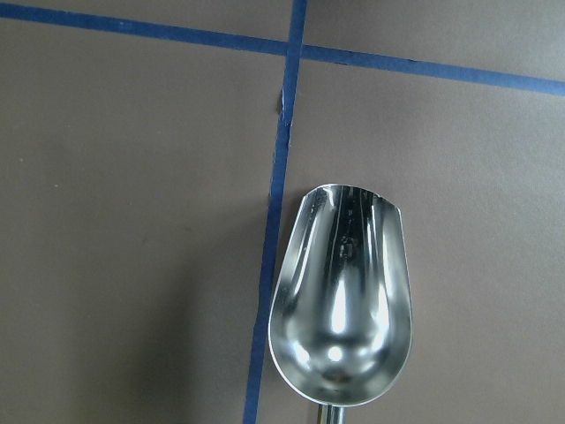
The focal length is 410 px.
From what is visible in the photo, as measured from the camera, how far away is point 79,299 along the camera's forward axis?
0.299 metres

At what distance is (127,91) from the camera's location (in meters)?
0.289

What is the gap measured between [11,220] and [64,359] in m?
0.109

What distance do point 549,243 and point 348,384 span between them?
19.2cm

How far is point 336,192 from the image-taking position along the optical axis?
293 millimetres

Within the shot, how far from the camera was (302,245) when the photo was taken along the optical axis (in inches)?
11.18

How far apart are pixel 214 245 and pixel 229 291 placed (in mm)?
37

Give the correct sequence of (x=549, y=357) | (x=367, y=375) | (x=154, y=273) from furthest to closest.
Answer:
(x=549, y=357), (x=154, y=273), (x=367, y=375)

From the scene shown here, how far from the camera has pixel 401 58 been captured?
298mm

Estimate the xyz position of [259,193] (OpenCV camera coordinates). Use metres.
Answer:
(-0.017, -0.013, 0.300)

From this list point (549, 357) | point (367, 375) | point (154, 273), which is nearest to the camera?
point (367, 375)

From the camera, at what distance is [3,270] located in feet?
0.963

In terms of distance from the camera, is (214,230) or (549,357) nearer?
(214,230)

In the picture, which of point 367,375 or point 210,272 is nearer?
point 367,375

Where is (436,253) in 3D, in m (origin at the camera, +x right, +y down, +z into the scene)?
(0.117, 0.032, 0.312)

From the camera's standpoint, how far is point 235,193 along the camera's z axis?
299mm

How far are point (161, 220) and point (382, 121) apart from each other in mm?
178

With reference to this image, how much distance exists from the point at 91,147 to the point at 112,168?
0.020 metres

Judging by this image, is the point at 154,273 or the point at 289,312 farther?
the point at 154,273

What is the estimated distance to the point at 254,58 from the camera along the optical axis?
29.2 centimetres

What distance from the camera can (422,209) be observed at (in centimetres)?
30.8

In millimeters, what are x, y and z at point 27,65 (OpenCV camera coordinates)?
(-178, -101, 283)

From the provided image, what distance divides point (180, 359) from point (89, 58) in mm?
227
